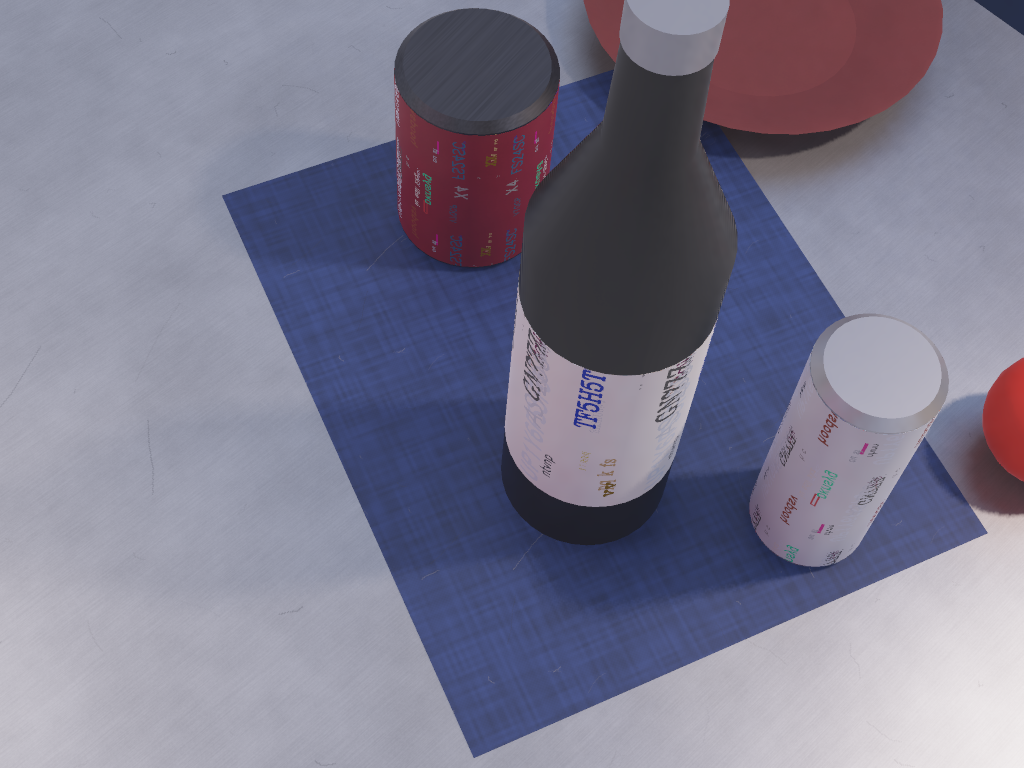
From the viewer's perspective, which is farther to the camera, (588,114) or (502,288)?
(588,114)

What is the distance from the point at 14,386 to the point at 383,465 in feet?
0.58

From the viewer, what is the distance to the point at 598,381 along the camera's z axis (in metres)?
0.55

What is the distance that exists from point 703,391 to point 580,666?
0.15 meters

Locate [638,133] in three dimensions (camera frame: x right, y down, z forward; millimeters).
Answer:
(39, -77, 466)

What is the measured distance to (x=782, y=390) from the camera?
0.72 meters

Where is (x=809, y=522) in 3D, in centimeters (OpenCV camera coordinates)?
(12.5, 5.8, 63.5)

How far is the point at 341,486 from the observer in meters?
0.68

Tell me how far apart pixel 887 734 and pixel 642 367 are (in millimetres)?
214

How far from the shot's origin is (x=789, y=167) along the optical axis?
789 millimetres

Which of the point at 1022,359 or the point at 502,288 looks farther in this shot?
the point at 502,288

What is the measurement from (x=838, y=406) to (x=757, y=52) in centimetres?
32.0

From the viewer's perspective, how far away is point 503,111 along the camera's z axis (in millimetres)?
656

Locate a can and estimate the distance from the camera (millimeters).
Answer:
(472, 132), 654 millimeters

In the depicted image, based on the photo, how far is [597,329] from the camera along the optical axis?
52.2 cm

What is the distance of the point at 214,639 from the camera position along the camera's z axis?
0.65 metres

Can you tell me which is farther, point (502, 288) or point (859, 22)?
point (859, 22)

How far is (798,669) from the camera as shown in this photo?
0.65 m
